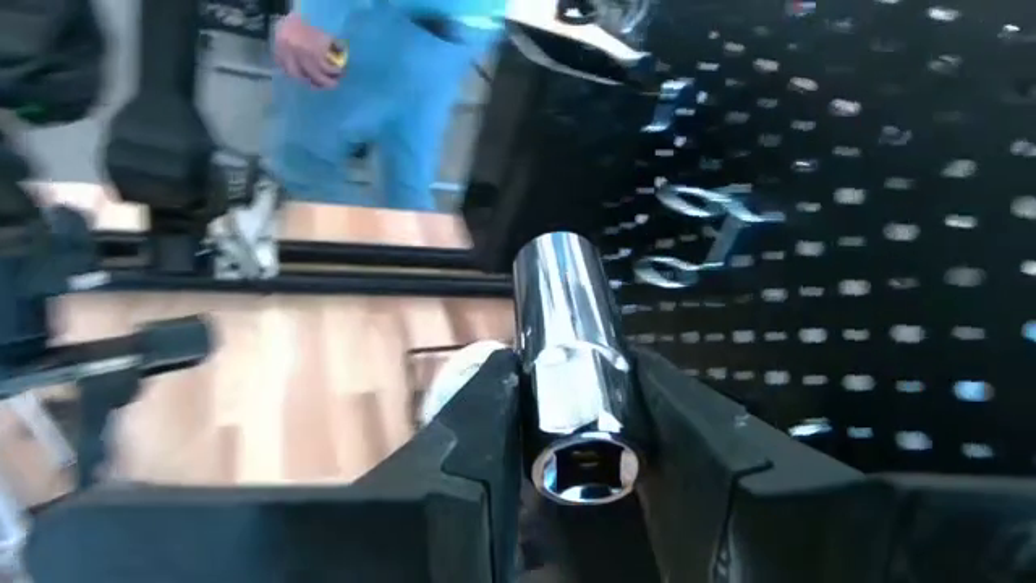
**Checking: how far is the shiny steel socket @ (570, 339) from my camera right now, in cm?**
Roughly 9.4 cm.

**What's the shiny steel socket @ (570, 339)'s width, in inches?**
I'd put it at 0.7 in.

